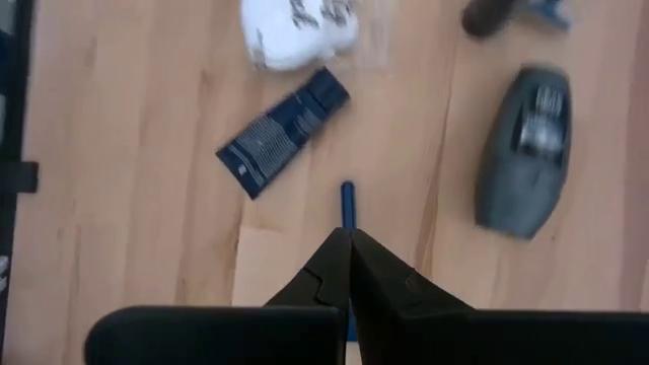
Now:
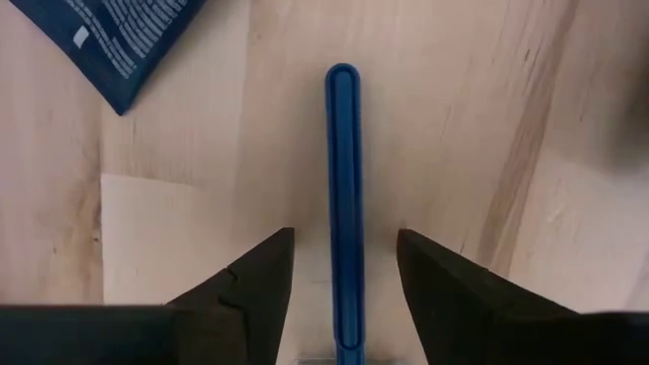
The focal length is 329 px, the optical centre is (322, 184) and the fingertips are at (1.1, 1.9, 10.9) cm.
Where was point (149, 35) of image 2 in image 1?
[270, 169]
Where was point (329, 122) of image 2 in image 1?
[342, 204]
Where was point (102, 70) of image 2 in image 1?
[249, 182]
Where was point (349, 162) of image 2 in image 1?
[350, 221]
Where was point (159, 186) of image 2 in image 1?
[266, 232]
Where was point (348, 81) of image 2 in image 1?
[349, 188]
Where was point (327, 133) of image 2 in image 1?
[340, 210]
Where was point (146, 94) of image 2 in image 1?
[264, 192]
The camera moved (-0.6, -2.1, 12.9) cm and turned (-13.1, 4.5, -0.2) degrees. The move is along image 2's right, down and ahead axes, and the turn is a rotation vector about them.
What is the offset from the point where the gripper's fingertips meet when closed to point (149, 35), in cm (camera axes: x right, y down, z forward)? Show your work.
Match in image 1: (270, 169)
Lens distortion: small
Without the rotation = (270, 169) rotated by (13.1, -4.5, 0.2) degrees = (241, 90)
Parallax in x = 241 - 149 = 92 px
Pixels from centre = 241 - 322 = -81 px
Depth = (focal length × move right - pixels from centre × move ahead) / parallax = (329 × (-0.6) - (-81) × 12.9) / 92 = (-197.4 - (-1044.9)) / 92 = 847.5 / 92 = 9.2 cm
Right of the camera = (x - centre x) × depth / focal length = (149 - 322) × 9.2 / 329 = -4.8 cm
Down from the camera = (y - centre y) × depth / focal length = (35 - 184) × 9.2 / 329 = -4.2 cm
Offset = (right, down, depth) - fingertips = (-4.8, -4.2, 9.2) - (1.1, 1.9, 10.9) = (-5.9, -6.1, -1.7) cm
Between the fingers? no
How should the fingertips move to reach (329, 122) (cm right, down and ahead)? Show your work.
Match in image 1: (342, 204)
Lens distortion: small
Without the rotation = (342, 204) rotated by (13.1, -4.5, 0.2) degrees = (316, 128)
Parallax in x = 316 - 329 = -13 px
Pixels from centre = 316 - 322 = -6 px
Depth = (focal length × move right - pixels from centre × move ahead) / parallax = (329 × (-0.6) - (-6) × 12.9) / (-13) = (-197.4 - (-77.4)) / (-13) = -120 / (-13) = 9.2 cm
Right of the camera = (x - centre x) × depth / focal length = (329 - 322) × 9.2 / 329 = 0.2 cm
Down from the camera = (y - centre y) × depth / focal length = (122 - 184) × 9.2 / 329 = -1.7 cm
Offset = (right, down, depth) - fingertips = (0.2, -1.7, 9.2) - (1.1, 1.9, 10.9) = (-0.9, -3.6, -1.7) cm
Between the fingers? no
